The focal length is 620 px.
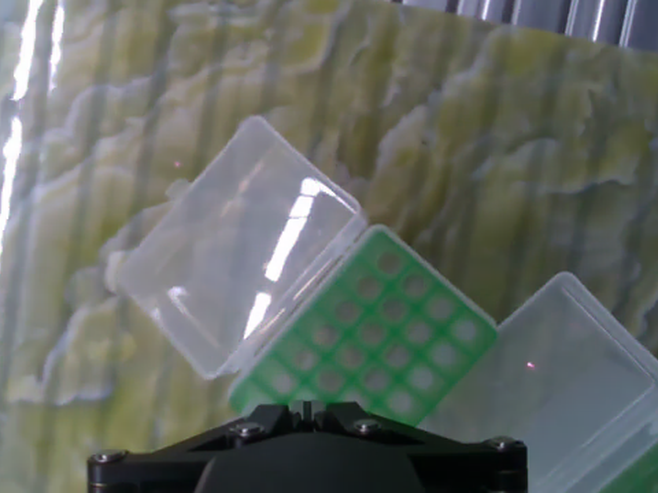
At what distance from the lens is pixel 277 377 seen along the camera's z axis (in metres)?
0.319

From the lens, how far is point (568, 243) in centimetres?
45.0

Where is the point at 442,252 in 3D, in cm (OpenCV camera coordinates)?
(8.2, 0.4, 45.1)

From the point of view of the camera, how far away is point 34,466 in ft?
1.526

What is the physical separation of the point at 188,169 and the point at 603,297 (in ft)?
1.032

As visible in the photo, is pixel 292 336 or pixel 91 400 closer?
pixel 292 336

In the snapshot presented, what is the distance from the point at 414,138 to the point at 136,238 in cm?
21.5

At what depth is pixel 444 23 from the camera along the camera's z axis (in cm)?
43.9

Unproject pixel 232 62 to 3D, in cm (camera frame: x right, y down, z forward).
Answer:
(-6.9, -13.2, 44.1)

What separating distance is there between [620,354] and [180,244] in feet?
1.072

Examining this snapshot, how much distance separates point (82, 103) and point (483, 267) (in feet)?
1.024

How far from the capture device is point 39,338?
0.457 m

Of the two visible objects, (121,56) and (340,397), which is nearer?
(340,397)

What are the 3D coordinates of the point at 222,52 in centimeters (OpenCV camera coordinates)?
(-7.6, -13.8, 44.0)

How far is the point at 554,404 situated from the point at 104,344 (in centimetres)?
33.2

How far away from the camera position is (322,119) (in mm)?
444

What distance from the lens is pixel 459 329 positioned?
319mm

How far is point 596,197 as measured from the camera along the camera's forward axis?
1.468ft

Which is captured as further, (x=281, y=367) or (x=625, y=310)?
(x=625, y=310)

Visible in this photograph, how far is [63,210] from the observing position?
17.69 inches
